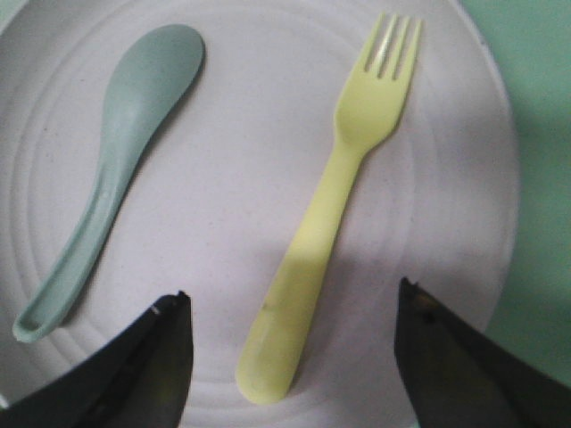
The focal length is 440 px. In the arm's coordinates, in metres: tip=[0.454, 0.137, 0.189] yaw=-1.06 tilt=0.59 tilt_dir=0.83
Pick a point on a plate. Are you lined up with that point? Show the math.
Plate: at (212, 209)
Going straight down, the gripper lands at: (324, 312)
Error right in the image ≈ -0.045 m
Error up in the image ≈ 0.044 m
Image right, in the arm's axes = (cos(yaw), sin(yaw)) = (cos(-1.06), sin(-1.06)) = (0.489, -0.872)
Image up, in the arm's axes = (-sin(yaw), cos(yaw)) = (0.872, 0.489)
Move = error right · image right + error up · image up = -0.045 · (0.489, -0.872) + 0.044 · (0.872, 0.489) = (0.016, 0.061) m
New position = tip + move = (0.454, 0.137) + (0.016, 0.061) = (0.470, 0.198) m
Length of the move = √(0.016² + 0.061²) = 0.063 m
Lined up (within 0.02 m)? 0.063 ≥ 0.02, so no
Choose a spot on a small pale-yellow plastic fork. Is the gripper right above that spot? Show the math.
Small pale-yellow plastic fork: at (373, 95)
Going straight down, the gripper lands at: (324, 312)
Error right in the image ≈ 0.024 m
Error up in the image ≈ 0.086 m
Image right, in the arm's axes = (cos(yaw), sin(yaw)) = (cos(-1.06), sin(-1.06)) = (0.489, -0.872)
Image up, in the arm's axes = (-sin(yaw), cos(yaw)) = (0.872, 0.489)
Move = error right · image right + error up · image up = 0.024 · (0.489, -0.872) + 0.086 · (0.872, 0.489) = (0.087, 0.021) m
New position = tip + move = (0.454, 0.137) + (0.087, 0.021) = (0.541, 0.158) m
Length of the move = √(0.087² + 0.021²) = 0.089 m
Lined up (within 0.02 m)? 0.089 ≥ 0.02, so no
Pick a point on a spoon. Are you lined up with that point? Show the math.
Spoon: at (155, 71)
Going straight down, the gripper lands at: (324, 312)
Error right in the image ≈ -0.064 m
Error up in the image ≈ 0.100 m
Image right, in the arm's axes = (cos(yaw), sin(yaw)) = (cos(-1.06), sin(-1.06)) = (0.489, -0.872)
Image up, in the arm's axes = (-sin(yaw), cos(yaw)) = (0.872, 0.489)
Move = error right · image right + error up · image up = -0.064 · (0.489, -0.872) + 0.100 · (0.872, 0.489) = (0.056, 0.105) m
New position = tip + move = (0.454, 0.137) + (0.056, 0.105) = (0.510, 0.242) m
Length of the move = √(0.056² + 0.105²) = 0.119 m
Lined up (within 0.02 m)? 0.119 ≥ 0.02, so no
